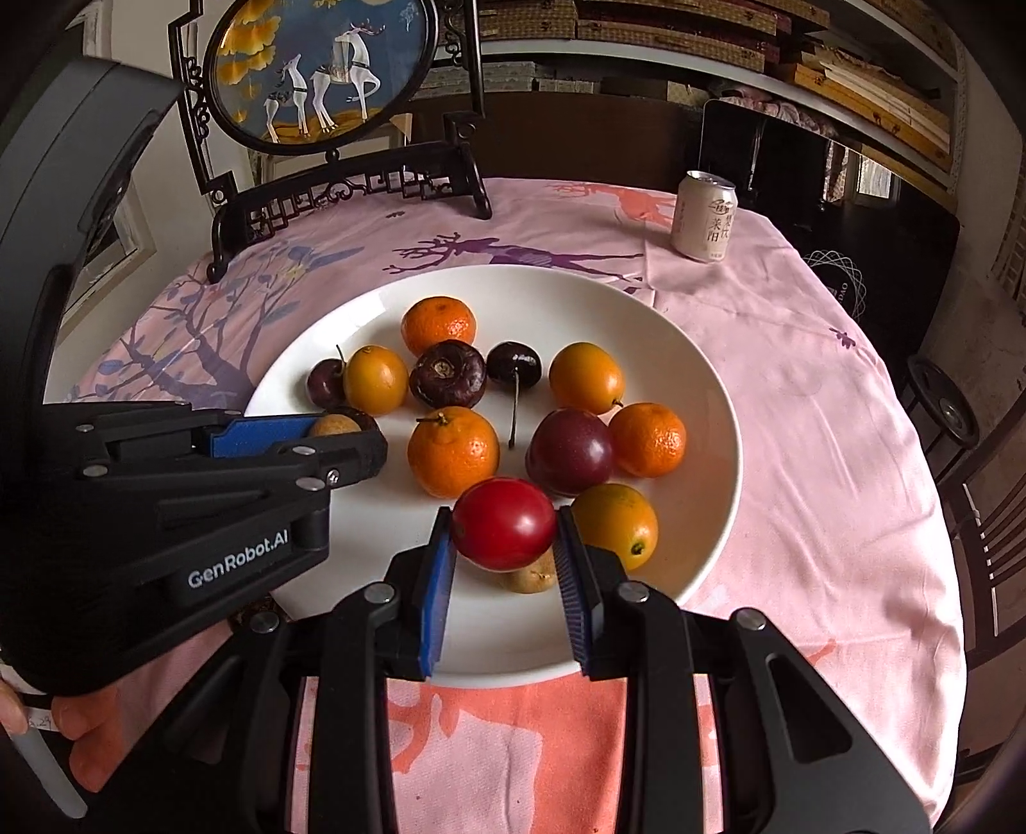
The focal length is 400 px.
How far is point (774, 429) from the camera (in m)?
0.204
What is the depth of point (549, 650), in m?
0.118
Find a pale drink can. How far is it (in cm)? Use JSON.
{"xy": [704, 216], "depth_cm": 32.1}
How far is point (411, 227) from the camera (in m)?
0.418
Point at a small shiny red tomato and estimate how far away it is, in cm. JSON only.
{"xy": [503, 523], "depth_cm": 10.5}
